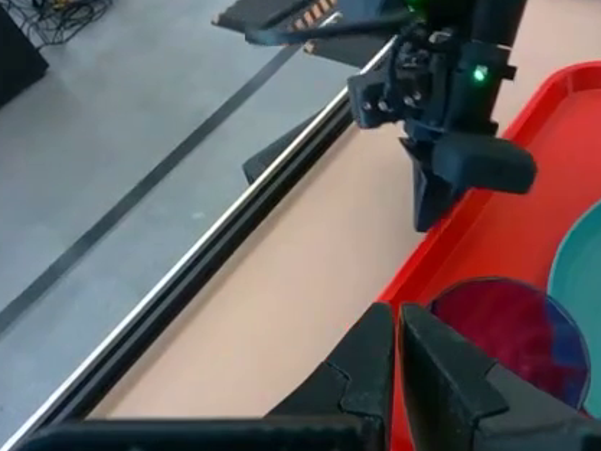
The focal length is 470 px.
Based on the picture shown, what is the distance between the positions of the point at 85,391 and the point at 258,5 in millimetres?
2342

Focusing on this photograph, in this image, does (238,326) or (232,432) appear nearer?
(232,432)

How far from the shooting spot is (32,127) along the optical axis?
2.219 meters

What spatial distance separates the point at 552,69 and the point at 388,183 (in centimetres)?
23.1

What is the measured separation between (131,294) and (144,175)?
20.80 inches

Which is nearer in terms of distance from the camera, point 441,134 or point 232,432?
point 232,432

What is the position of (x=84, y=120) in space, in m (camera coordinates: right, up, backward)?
(-0.933, 0.457, -2.160)

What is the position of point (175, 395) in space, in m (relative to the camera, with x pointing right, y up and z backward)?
(-0.099, -0.137, -0.382)

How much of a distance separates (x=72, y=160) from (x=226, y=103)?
0.666 meters

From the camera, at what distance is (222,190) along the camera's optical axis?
1699 millimetres

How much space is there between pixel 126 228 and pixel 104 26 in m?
1.463

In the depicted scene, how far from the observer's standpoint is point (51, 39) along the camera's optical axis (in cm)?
263.8

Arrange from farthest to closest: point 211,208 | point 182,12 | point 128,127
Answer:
point 182,12
point 128,127
point 211,208

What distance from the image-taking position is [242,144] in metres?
1.821

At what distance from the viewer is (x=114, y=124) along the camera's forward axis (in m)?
2.089

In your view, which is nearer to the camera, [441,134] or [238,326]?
[441,134]

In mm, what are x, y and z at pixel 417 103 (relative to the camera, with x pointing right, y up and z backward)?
(80, 83, -313)

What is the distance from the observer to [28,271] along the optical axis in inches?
66.98

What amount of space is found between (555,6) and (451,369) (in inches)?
24.85

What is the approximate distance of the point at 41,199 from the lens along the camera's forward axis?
1.911 meters

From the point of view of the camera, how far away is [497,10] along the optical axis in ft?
0.958

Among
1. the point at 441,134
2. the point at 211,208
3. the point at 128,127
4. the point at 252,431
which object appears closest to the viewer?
the point at 252,431

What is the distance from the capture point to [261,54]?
2.147 metres
